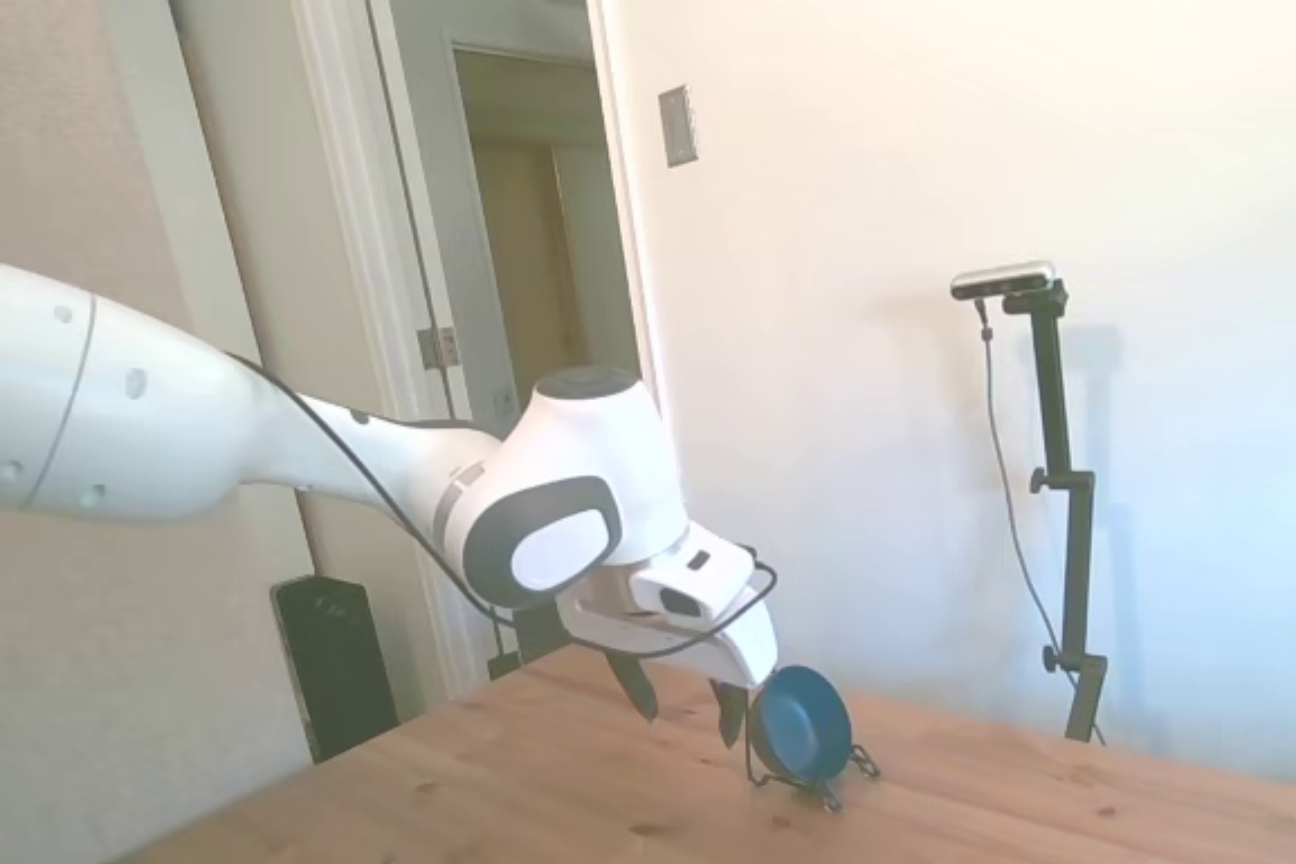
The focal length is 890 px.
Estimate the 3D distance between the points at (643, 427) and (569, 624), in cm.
23.7
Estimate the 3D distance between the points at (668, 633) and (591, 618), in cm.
8.1
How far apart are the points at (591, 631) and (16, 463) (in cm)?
43.3
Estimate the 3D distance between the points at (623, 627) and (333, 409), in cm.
27.5
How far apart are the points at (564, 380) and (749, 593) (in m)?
0.207
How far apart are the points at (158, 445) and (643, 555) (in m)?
0.310
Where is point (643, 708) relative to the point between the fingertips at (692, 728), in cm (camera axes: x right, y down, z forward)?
-4.5, -1.8, 0.3
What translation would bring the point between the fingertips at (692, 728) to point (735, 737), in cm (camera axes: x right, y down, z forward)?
3.8, 0.1, -3.1
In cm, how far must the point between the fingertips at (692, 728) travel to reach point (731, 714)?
7.0
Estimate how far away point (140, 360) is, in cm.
41.4
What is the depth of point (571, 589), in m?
0.735
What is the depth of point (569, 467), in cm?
58.2
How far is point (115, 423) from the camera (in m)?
0.405
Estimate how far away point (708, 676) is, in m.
0.717
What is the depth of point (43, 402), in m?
0.384
